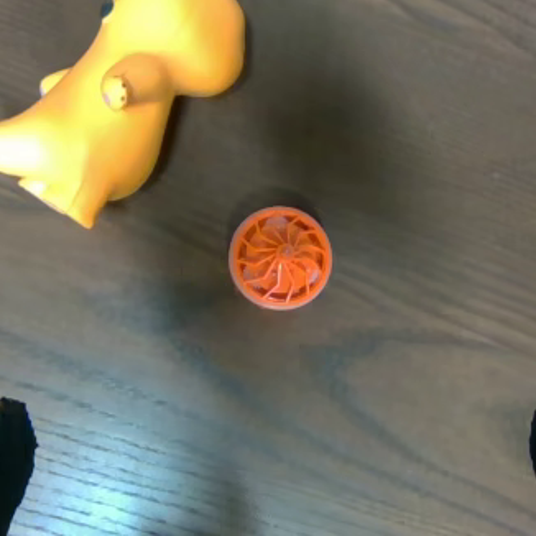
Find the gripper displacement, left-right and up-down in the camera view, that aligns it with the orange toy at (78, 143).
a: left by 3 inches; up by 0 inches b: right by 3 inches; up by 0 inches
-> a: left by 3 inches; up by 0 inches
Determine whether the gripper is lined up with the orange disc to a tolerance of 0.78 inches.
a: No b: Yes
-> a: No
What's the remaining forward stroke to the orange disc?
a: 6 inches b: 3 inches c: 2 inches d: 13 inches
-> a: 6 inches
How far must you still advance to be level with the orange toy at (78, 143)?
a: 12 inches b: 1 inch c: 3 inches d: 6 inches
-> d: 6 inches
